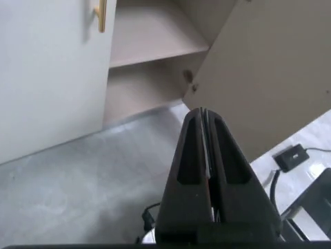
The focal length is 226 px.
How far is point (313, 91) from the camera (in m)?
0.597
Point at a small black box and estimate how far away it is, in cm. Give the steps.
Location: (291, 156)
Endpoints: (286, 148), (296, 166)
Apparent span = sqrt((296 - 286)**2 + (166 - 148)**2) = 21 px
Actual span ~ 10.5 cm
Depth = focal length * actual span / apparent span = 226 * 10.5 / 21 = 113.0 cm
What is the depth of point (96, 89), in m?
0.586
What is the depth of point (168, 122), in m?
1.035
